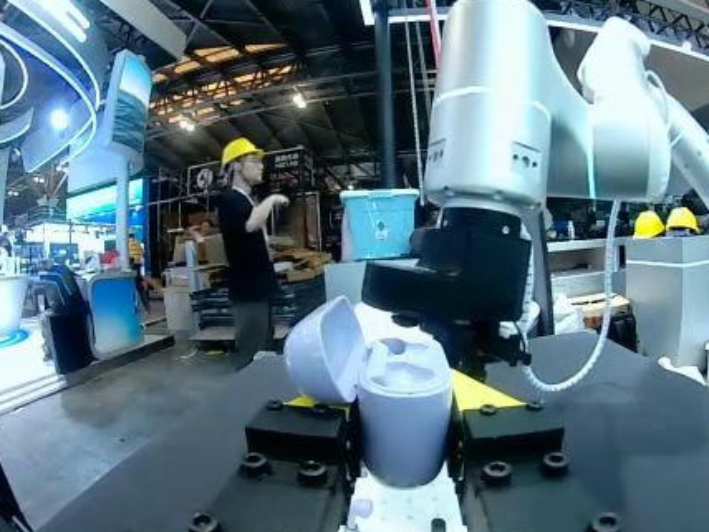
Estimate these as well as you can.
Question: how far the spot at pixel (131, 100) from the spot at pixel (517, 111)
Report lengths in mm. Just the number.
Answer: 3722

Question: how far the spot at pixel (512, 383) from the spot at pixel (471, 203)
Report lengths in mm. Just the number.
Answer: 322

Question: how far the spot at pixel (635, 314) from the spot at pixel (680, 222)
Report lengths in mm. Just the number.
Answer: 687

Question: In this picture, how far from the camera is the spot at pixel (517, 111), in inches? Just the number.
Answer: 8

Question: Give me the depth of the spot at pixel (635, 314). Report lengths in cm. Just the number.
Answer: 171

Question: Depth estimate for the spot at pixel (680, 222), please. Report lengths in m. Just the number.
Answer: 1.33

